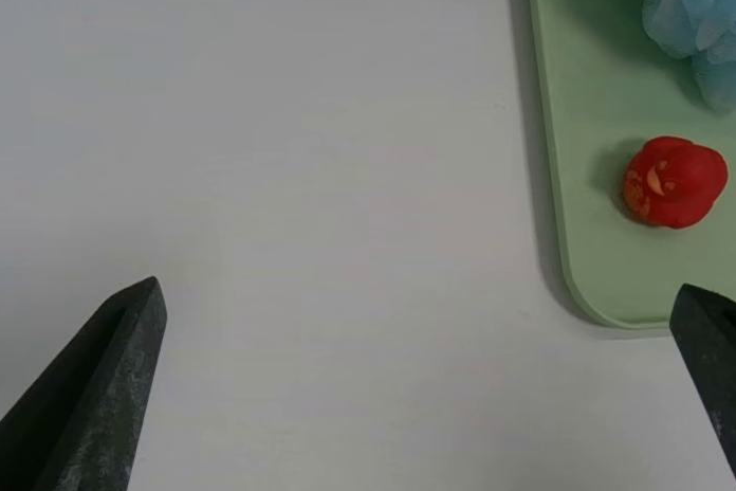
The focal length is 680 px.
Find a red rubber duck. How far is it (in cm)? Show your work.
Position in the image: (677, 168)
Edge pixels: (628, 167), (715, 199)
Size in the image = sqrt((715 - 628)**2 + (199 - 167)**2) = 93 px
Real size ~ 4.4 cm
Distance = focal length * real size / size in the image = 680 * 4.4 / 93 = 32.2 cm
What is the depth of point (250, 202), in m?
0.306
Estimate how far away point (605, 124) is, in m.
0.349
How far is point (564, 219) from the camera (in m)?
0.328
